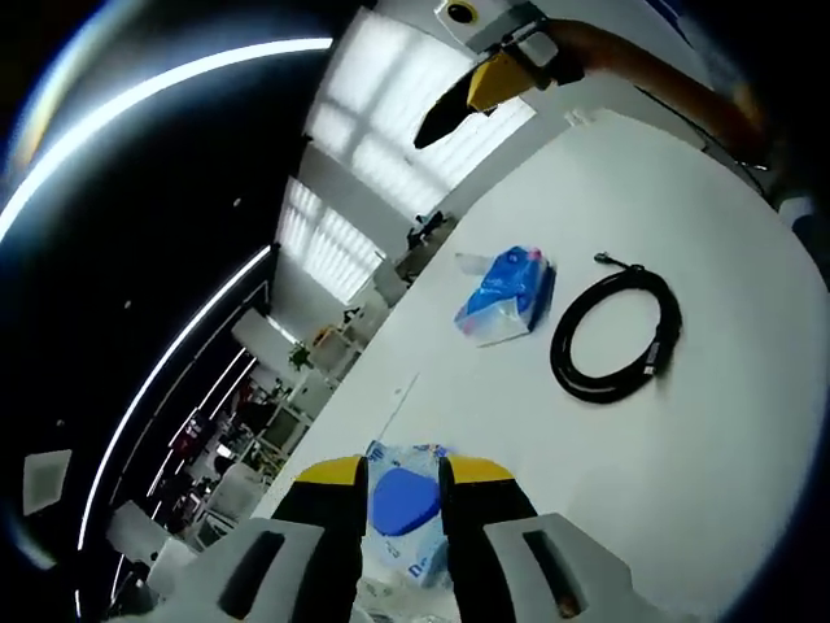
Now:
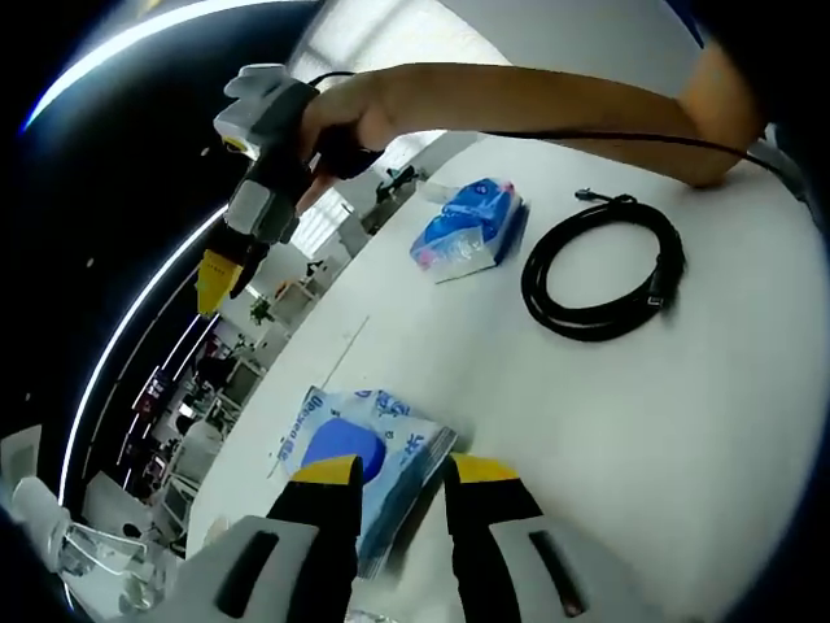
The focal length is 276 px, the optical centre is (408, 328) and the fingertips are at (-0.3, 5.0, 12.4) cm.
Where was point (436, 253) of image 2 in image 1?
[477, 323]
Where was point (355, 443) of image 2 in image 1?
[415, 488]
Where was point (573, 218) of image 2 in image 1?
[595, 286]
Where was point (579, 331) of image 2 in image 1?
[595, 395]
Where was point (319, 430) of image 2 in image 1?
[382, 478]
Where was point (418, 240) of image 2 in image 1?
[461, 311]
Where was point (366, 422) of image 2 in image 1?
[425, 471]
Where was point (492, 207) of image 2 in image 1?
[523, 277]
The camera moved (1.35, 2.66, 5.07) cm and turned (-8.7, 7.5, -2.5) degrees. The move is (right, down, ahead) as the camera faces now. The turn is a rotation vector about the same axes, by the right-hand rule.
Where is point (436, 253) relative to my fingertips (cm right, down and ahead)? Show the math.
In image 1: (477, 323)
Lens distortion: small
Without the rotation = (477, 323) rotated by (8.7, -7.5, 2.5) degrees = (441, 283)
Parallax in y = 283 - 253 = 30 px
Pixels from centre = 283 - 328 = -45 px
Depth = (focal length * move down - pixels from centre * move ahead) / parallax = (276 * 2.66 - (-45) * 5.07) / 30 = (734.16 - (-228.15)) / 30 = 962.31 / 30 = 32.1 cm
Right of the camera ≈ 3.3 cm
Down from the camera ≈ -9.0 cm
Offset = (right, down, depth) - fingertips = (3.3, -9.0, 32.1) - (-0.3, 5.0, 12.4) = (3.6, -14.0, 19.7) cm
If I closed now, would that point be between the fingertips? no
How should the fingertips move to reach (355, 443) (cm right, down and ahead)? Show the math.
In image 1: (415, 488)
Lens distortion: too large to triangulate
Estimated depth ≈ 20.2 cm
Right of the camera ≈ -4.2 cm
Down from the camera ≈ 9.0 cm
Offset = (right, down, depth) - fingertips = (-4.2, 9.0, 20.2) - (-0.3, 5.0, 12.4) = (-3.9, 4.0, 7.8) cm
If I closed now, would that point be between the fingertips? no
